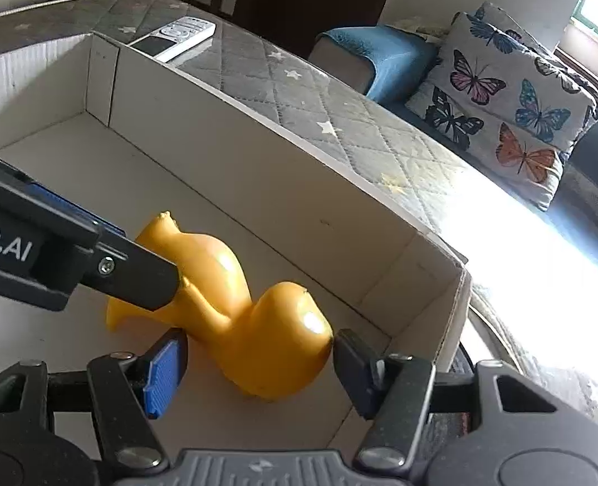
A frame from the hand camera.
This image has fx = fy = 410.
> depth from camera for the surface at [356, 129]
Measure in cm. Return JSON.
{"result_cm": 39.7}
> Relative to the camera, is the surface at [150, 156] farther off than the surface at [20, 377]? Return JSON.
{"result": true}
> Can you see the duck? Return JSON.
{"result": true}
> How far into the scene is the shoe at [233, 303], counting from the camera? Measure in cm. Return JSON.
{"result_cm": null}
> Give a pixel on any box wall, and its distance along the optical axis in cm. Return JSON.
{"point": [261, 163], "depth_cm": 22.2}
